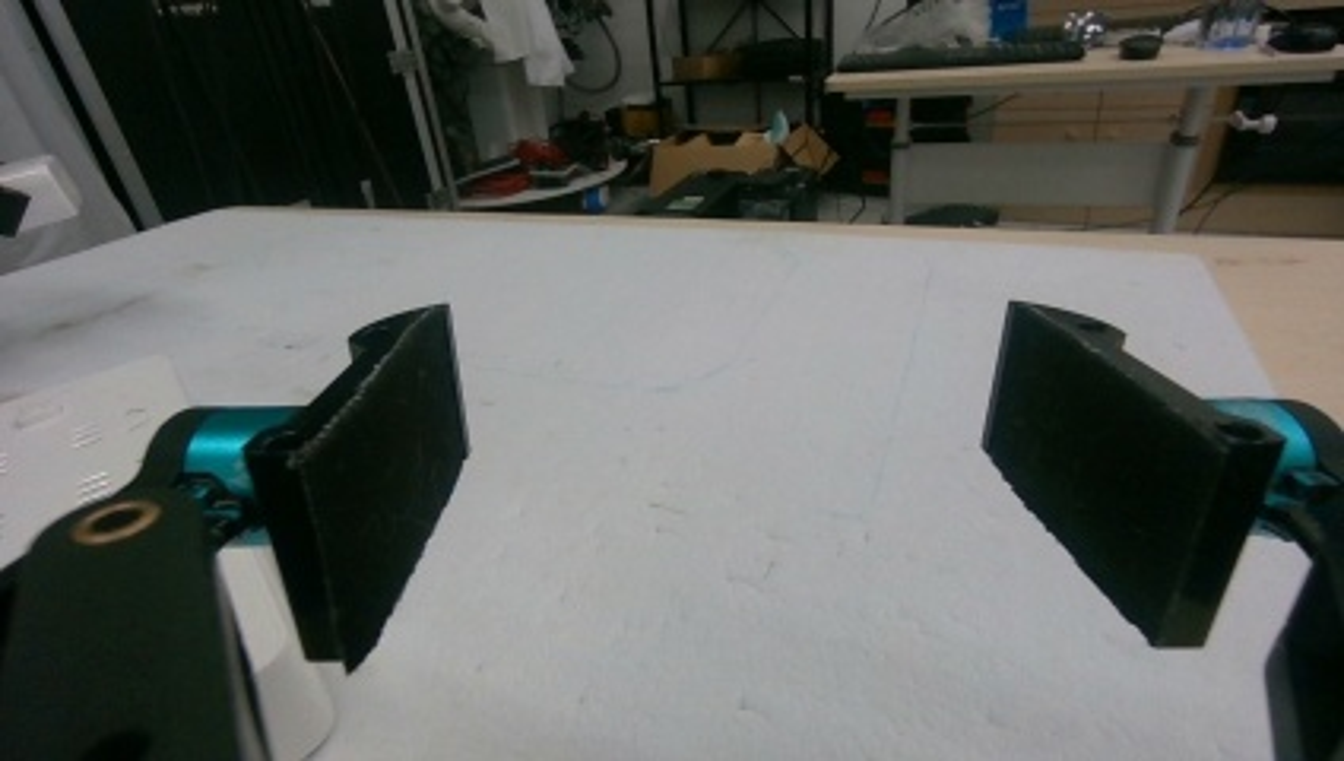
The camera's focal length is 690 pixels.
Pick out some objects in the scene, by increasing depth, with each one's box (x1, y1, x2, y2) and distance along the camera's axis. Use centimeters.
white desk: [0, 209, 1306, 761]; 22.4 cm
white plastic object: [0, 155, 82, 235]; 35.6 cm
black computer mouse: [1119, 35, 1163, 60]; 116.2 cm
black keyboard: [837, 41, 1084, 73]; 125.5 cm
black curtain: [63, 0, 431, 219]; 128.0 cm
white desk: [827, 44, 1344, 231]; 162.1 cm
cardboard box: [650, 127, 840, 197]; 253.5 cm
black metal shelf: [643, 0, 834, 124]; 274.2 cm
cardboard box: [672, 54, 742, 82]; 300.1 cm

